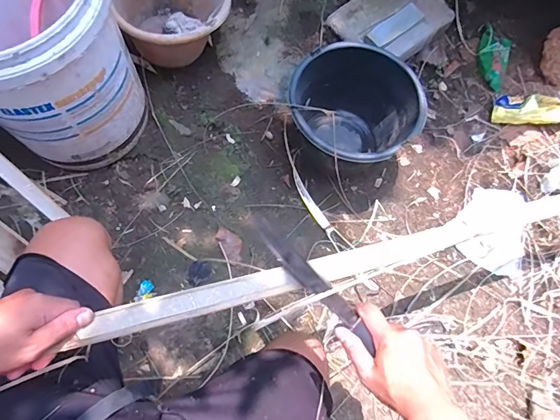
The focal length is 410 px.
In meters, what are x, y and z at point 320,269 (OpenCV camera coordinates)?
(0.053, 0.077, 0.536)

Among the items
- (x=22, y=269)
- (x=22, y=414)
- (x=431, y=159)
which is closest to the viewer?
(x=22, y=414)

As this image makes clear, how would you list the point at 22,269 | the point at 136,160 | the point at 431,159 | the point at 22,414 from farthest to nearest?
the point at 431,159 → the point at 136,160 → the point at 22,269 → the point at 22,414

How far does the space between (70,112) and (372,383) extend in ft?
2.083

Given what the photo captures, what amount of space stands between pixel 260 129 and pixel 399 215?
39.6cm

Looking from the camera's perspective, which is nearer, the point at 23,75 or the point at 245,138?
the point at 23,75

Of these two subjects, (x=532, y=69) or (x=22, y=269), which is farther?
(x=532, y=69)

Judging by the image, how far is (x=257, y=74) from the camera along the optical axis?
1043mm

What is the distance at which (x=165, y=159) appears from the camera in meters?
0.928

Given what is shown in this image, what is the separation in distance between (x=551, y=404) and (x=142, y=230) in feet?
3.044

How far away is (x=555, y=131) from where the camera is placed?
1047mm

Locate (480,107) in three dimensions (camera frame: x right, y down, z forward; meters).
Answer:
(0.523, -0.268, 1.075)

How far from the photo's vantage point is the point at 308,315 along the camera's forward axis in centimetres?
86.9

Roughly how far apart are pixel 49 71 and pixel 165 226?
0.391 m

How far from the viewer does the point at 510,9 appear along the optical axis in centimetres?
111.7

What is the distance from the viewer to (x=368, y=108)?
1003 millimetres

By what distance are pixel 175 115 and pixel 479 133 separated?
0.762m

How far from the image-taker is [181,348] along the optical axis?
0.820m

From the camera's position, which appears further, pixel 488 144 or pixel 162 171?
pixel 488 144

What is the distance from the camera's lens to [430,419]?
0.417m

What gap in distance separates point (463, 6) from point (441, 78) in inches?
10.05

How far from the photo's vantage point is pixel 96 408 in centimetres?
51.5

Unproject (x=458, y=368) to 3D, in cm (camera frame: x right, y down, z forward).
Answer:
(37.5, 33.2, 86.5)
